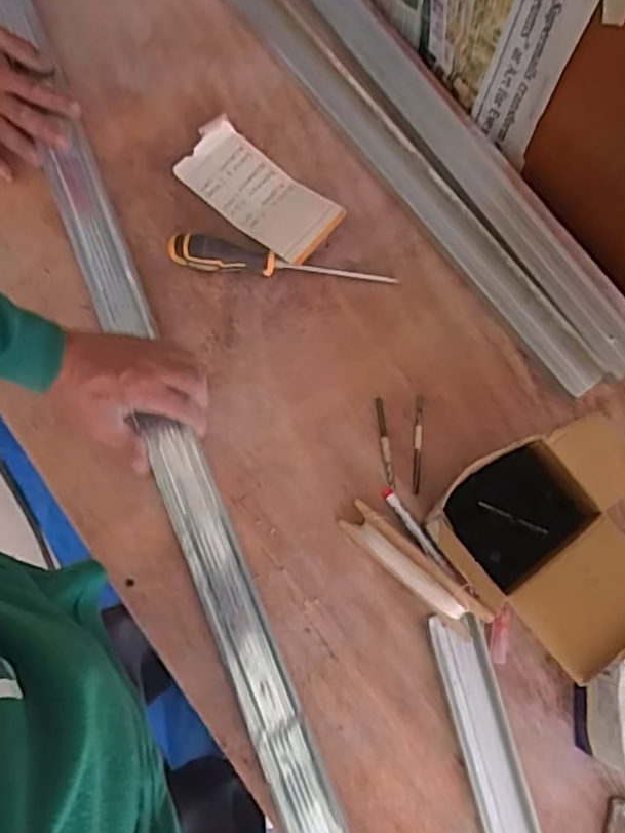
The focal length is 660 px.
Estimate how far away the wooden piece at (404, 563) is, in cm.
62.8
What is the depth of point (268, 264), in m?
0.67
